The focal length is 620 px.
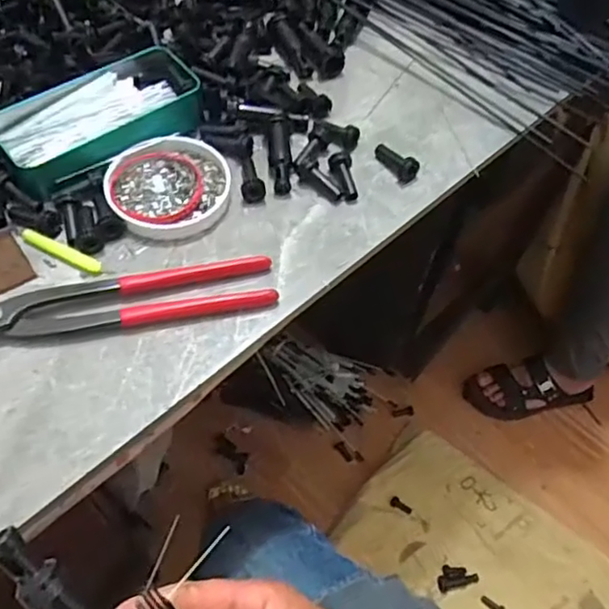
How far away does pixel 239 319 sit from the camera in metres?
0.409

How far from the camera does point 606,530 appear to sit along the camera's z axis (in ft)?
3.912

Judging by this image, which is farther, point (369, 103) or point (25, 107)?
point (369, 103)

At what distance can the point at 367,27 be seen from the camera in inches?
23.54

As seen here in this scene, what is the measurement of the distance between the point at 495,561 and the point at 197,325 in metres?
0.911

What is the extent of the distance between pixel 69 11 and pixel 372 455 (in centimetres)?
91.3

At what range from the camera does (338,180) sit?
475 millimetres

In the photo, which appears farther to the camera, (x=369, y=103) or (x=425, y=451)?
(x=425, y=451)

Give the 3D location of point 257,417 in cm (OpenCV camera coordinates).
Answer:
(-9.3, 22.3, 121.2)

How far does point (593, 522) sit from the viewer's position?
119.7 centimetres

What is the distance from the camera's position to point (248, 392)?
1226 mm

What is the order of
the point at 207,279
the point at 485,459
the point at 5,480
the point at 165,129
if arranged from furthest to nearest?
the point at 485,459 > the point at 165,129 > the point at 207,279 > the point at 5,480

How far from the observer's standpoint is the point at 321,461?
1180mm

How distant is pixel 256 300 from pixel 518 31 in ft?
1.296

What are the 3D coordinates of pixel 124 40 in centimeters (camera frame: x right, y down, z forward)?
(-15.5, -22.7, 53.1)

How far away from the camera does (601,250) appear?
1012mm

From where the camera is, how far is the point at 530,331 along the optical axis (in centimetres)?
128.8

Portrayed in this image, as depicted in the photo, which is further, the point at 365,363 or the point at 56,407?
the point at 365,363

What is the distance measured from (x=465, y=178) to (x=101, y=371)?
0.315 metres

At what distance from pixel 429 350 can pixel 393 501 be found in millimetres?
292

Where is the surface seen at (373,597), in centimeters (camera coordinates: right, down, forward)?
(5.6, 23.6, 49.6)

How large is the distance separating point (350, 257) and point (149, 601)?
0.262 meters

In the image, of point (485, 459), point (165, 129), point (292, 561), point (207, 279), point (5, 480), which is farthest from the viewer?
point (485, 459)
